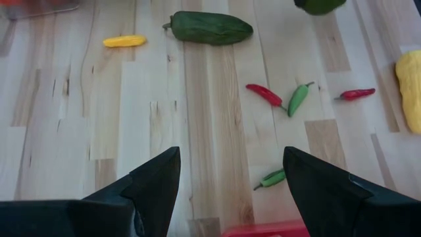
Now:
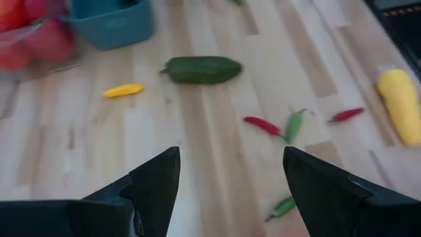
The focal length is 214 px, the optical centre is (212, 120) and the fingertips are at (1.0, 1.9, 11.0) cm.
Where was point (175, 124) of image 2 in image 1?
[175, 84]
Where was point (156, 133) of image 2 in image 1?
[154, 90]
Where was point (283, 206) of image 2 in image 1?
[273, 177]
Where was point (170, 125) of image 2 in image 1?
[169, 84]
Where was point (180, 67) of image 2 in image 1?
[185, 23]
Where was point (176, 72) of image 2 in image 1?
[181, 28]
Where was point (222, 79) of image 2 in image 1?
[230, 42]
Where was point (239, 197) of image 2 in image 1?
[231, 163]
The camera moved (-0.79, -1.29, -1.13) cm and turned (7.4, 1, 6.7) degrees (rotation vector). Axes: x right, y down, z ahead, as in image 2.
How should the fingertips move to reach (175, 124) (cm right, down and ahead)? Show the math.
Same point in image 1: (175, 84)
Lens distortion: small
Corrected for the turn = (175, 84) rotated by (-7.4, -1, -6.7) degrees = (169, 117)
Parallax in y = 117 - 124 = -7 px, too small to triangulate
Estimated depth ≈ 33.2 cm
Right of the camera = (x - centre x) * depth / focal length = (175 - 212) * 33.2 / 214 = -5.7 cm
Down from the camera = (y - centre y) * depth / focal length = (124 - 120) * 33.2 / 214 = 0.6 cm
From the fingertips = (right, down, depth) - fingertips = (-5.7, 0.6, 33.2) - (1.0, 1.9, 11.0) = (-6.7, -1.3, 22.2) cm
If I closed now, would that point be between the fingertips? no
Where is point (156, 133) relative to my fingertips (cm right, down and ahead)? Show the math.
Same point in image 1: (154, 90)
Lens distortion: small
Corrected for the turn = (154, 90) rotated by (-7.4, -1, -6.7) degrees = (149, 125)
Parallax in y = 125 - 133 = -8 px, too small to triangulate
Estimated depth ≈ 32.7 cm
Right of the camera = (x - centre x) * depth / focal length = (156 - 212) * 32.7 / 214 = -8.6 cm
Down from the camera = (y - centre y) * depth / focal length = (133 - 120) * 32.7 / 214 = 2.0 cm
From the fingertips = (right, down, depth) - fingertips = (-8.6, 2.0, 32.7) - (1.0, 1.9, 11.0) = (-9.6, 0.1, 21.7) cm
If I closed now, would that point be between the fingertips? no
